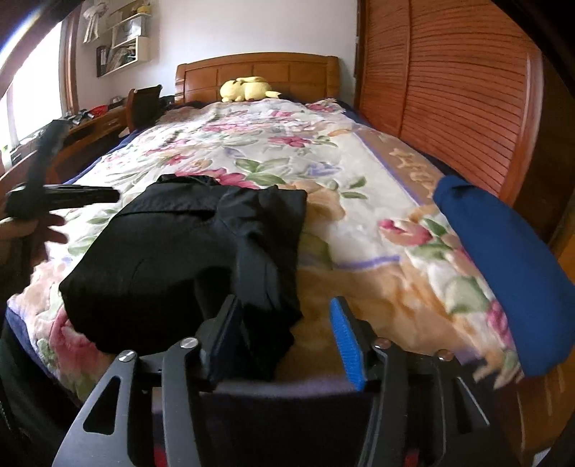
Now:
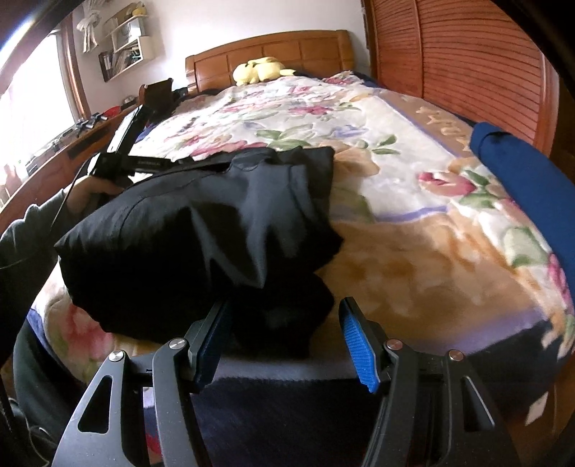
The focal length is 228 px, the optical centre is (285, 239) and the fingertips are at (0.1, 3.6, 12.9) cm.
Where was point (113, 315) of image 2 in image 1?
[111, 338]
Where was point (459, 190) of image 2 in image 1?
[415, 240]
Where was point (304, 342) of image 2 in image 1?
[271, 368]
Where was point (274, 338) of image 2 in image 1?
[248, 363]
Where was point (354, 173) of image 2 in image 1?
[322, 217]
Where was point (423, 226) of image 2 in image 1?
[375, 275]
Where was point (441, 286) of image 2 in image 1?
[383, 329]
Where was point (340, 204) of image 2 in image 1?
[305, 250]
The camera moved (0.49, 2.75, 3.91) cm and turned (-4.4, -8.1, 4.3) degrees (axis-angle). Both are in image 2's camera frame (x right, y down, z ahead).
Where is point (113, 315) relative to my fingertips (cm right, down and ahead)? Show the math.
Match in image 1: (111, 338)
Lens distortion: too large to triangulate
Depth by eye ≈ 12.7 cm
Right of the camera ≈ -12.9 cm
Down from the camera ≈ 5.7 cm
Offset = (right, down, depth) - fingertips = (-12.9, 5.7, 12.7) - (0.1, 3.6, 12.9) = (-13.0, 2.1, -0.2) cm
Is that point where the fingertips would close? no
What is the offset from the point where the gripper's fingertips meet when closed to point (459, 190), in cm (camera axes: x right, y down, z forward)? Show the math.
Match in image 1: (415, 240)
Lens distortion: too large to triangulate
Depth by eye ≈ 22.6 cm
Right of the camera ≈ 22.5 cm
Down from the camera ≈ -6.3 cm
Offset = (right, down, depth) - fingertips = (22.5, -6.3, 22.6) - (0.1, 3.6, 12.9) = (22.4, -9.9, 9.7) cm
Is that point where the fingertips would close? no
